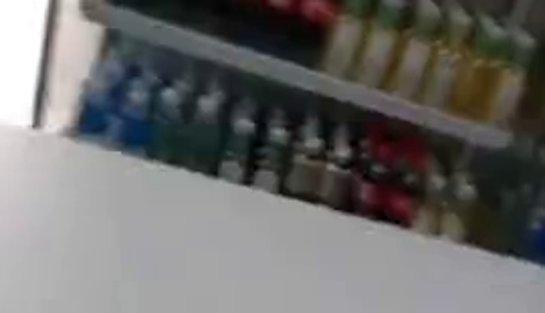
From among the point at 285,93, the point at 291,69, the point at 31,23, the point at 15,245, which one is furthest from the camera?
the point at 31,23

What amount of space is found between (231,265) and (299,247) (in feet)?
0.240

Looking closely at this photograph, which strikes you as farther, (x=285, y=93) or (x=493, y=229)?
(x=285, y=93)

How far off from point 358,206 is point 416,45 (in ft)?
1.184

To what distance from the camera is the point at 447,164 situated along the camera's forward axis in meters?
1.527

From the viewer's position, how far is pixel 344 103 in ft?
5.073

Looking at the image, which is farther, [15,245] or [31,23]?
[31,23]

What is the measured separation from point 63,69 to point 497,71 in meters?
0.839

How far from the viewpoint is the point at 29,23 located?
6.473 ft

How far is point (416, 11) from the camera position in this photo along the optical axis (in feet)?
4.334

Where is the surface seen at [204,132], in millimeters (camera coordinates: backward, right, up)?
(-1386, -129, 46)

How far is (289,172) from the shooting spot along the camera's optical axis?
1.414 meters

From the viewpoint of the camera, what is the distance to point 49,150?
0.588 m

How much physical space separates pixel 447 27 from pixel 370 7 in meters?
0.160

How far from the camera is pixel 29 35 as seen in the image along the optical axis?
198.4cm

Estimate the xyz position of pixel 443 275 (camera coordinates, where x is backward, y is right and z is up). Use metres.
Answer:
(-0.569, 0.151, -0.105)

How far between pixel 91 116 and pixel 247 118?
302mm

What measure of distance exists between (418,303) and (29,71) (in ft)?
5.664

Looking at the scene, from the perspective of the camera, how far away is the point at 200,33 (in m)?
1.311

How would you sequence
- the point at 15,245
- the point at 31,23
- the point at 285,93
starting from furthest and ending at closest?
the point at 31,23
the point at 285,93
the point at 15,245

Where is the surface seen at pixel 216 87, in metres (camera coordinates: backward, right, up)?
(-1.446, -0.108, 0.141)

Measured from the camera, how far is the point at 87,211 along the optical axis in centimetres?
51.5
